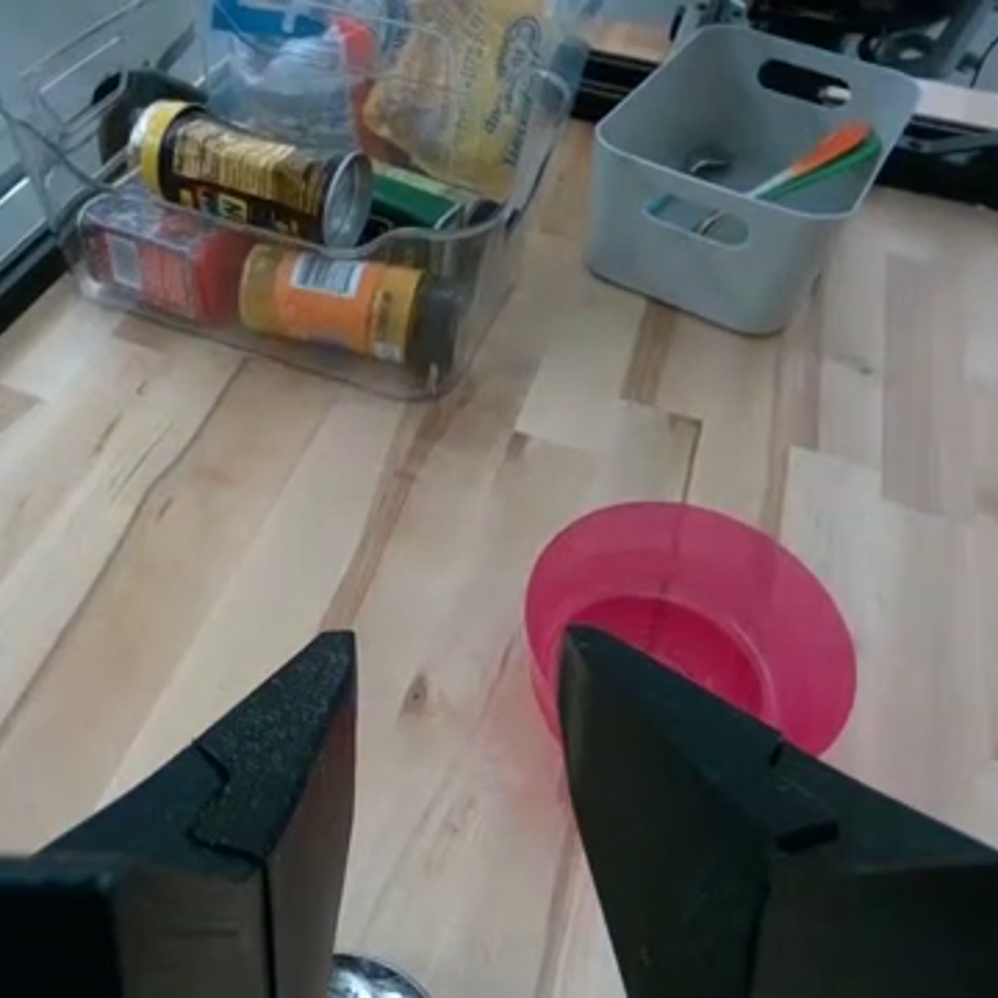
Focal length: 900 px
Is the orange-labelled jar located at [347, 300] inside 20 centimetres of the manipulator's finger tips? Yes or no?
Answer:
no
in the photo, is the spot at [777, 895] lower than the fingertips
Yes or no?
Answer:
Yes.
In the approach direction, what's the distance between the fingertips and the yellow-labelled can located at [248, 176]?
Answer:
The along-axis distance from the fingertips to the yellow-labelled can located at [248, 176] works out to 0.362 metres.
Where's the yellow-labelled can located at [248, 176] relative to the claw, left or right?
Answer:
To line up with the yellow-labelled can located at [248, 176], the gripper must shift left.
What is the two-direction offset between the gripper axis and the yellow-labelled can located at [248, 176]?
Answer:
The sideways and vertical offset from the gripper's axis to the yellow-labelled can located at [248, 176] is 0.074 metres left and 0.058 metres up.
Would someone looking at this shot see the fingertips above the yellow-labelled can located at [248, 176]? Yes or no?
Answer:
No.
